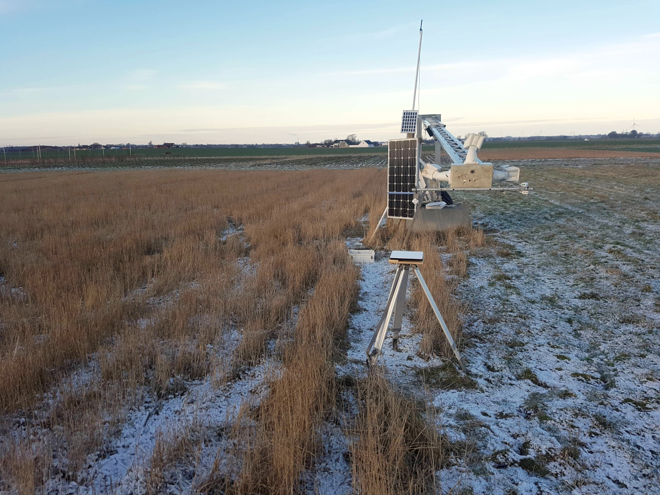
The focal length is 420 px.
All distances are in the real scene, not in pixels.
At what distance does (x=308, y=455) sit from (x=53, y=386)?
2300mm

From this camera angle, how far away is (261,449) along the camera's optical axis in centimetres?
266

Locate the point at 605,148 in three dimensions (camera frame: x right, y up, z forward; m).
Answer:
(41.78, 15.06, 63.47)

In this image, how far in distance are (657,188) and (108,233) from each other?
19.6 m

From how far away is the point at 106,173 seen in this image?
101ft

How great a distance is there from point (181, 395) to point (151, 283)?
3244 millimetres

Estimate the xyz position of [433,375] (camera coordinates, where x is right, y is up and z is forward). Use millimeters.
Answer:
(944, -1173, 3826)

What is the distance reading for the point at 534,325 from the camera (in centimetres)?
488

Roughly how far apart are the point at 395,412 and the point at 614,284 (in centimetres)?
493

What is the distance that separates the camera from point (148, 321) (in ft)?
15.1

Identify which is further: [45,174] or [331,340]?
[45,174]

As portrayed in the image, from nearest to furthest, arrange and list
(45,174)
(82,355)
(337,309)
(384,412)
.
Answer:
(384,412) < (82,355) < (337,309) < (45,174)

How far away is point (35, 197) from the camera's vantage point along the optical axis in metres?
16.0

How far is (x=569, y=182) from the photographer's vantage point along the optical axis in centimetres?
2028

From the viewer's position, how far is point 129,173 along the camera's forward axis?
1189 inches

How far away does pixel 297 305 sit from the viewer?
17.8ft

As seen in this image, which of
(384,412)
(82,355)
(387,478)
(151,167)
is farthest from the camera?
(151,167)

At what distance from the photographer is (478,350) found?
4273mm

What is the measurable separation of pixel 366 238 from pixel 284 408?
20.8 ft

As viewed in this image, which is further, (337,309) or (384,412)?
(337,309)

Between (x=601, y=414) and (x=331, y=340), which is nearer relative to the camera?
(x=601, y=414)

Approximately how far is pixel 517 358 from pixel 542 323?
1074 mm

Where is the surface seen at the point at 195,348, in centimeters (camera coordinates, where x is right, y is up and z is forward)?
(-131, -98, 405)
